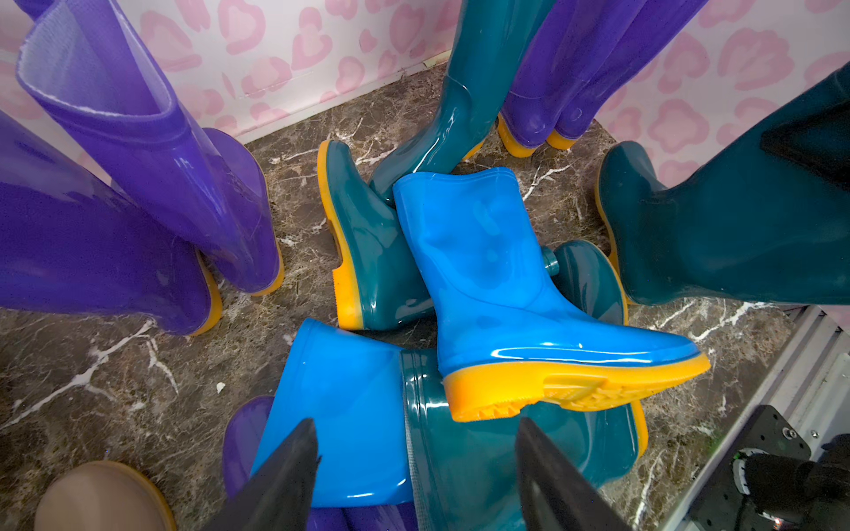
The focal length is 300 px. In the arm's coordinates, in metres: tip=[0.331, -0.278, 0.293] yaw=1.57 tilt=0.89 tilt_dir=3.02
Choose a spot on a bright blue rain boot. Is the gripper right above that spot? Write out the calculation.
Bright blue rain boot: pixel (483, 267)
Where the gripper would land: (383, 413)
Gap right in the picture ≈ 0.089 m
Gap up in the picture ≈ 0.122 m
Picture right, in the arm's axes = (cos(yaw), sin(yaw)) = (cos(1.57), sin(1.57)) = (0.001, 1.000)
Picture up, in the arm's axes = (-sin(yaw), cos(yaw)) = (-1.000, 0.001)
Move = gap right * picture right + gap up * picture up = 0.089 * (0.001, 1.000) + 0.122 * (-1.000, 0.001) = (-0.122, 0.089) m
Goal = tip + move = (0.331, -0.278) + (-0.122, 0.089) = (0.209, -0.189) m
Distance to move = sqrt((-0.122)^2 + 0.089^2) = 0.151 m
Lined up (within 0.02 m)? 0.151 >= 0.02, so no
